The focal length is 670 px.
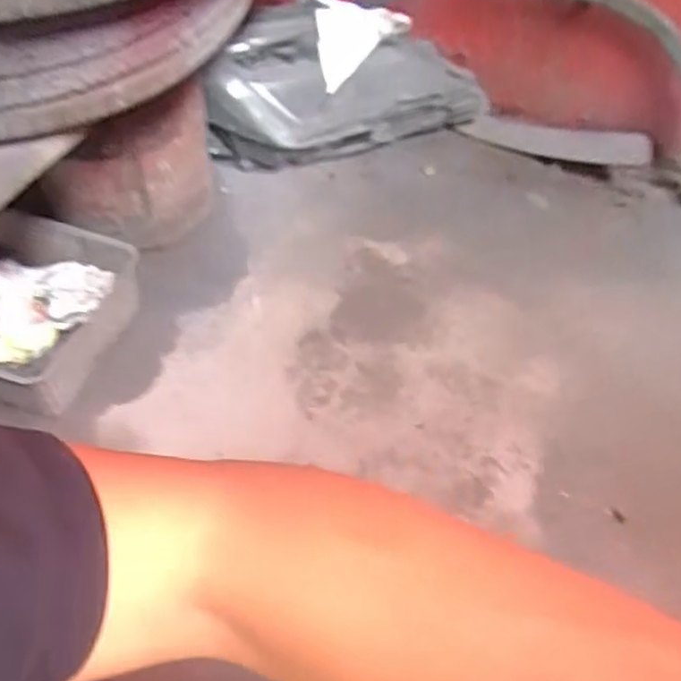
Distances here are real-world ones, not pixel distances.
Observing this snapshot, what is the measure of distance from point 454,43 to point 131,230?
2.143 ft

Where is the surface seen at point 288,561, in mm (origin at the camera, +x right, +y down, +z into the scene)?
(-17, 71, 207)

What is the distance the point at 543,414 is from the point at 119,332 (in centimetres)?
60.6

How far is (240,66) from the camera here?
1.147m

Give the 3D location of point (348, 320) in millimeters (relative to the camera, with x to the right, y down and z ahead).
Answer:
(11, -24, 1007)

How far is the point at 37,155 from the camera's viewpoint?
2.345ft

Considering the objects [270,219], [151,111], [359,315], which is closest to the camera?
[151,111]

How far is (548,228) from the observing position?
1.184m

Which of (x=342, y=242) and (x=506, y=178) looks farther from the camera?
(x=506, y=178)

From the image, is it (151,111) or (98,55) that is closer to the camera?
(98,55)

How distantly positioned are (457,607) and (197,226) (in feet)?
3.139

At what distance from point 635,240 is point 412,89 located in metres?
0.455

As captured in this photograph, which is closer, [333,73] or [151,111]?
[151,111]

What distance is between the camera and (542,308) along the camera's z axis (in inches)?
41.82

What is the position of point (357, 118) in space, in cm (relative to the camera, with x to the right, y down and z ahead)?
(2.7, -36.5, 119.5)

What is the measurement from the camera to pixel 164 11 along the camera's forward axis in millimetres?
705

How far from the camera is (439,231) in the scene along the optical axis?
1146 millimetres

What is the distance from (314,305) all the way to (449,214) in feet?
1.006

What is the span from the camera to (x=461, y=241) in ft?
3.729

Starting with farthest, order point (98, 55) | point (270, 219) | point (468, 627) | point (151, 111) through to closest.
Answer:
1. point (270, 219)
2. point (151, 111)
3. point (98, 55)
4. point (468, 627)

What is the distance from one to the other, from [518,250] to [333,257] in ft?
1.019

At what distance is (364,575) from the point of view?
0.654 feet

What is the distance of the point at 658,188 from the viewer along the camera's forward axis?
124.5cm
